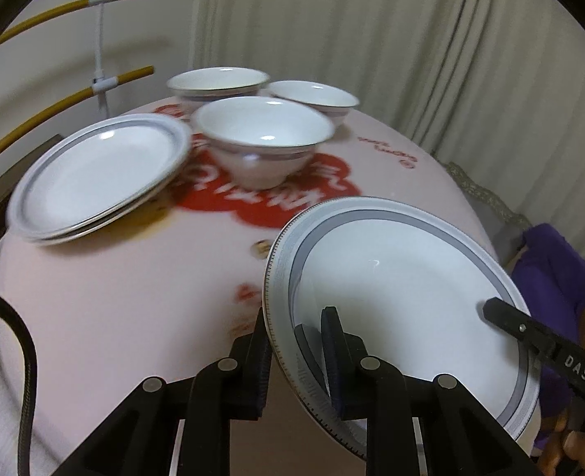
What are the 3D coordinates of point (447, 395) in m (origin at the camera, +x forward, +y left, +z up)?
(0.061, -0.048, -0.050)

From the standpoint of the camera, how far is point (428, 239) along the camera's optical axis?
0.633ft

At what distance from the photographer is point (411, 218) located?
189 mm

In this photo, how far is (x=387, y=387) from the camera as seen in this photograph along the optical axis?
65 mm

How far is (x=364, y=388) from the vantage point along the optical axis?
71mm

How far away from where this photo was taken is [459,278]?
185 millimetres

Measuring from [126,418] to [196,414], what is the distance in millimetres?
23

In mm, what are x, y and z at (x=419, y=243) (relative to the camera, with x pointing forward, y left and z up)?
(193, -101, -5)

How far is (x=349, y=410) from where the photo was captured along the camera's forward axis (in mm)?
66

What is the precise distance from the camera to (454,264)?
0.19 metres

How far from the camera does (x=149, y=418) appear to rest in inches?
2.06

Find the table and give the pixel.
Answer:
[131,292]
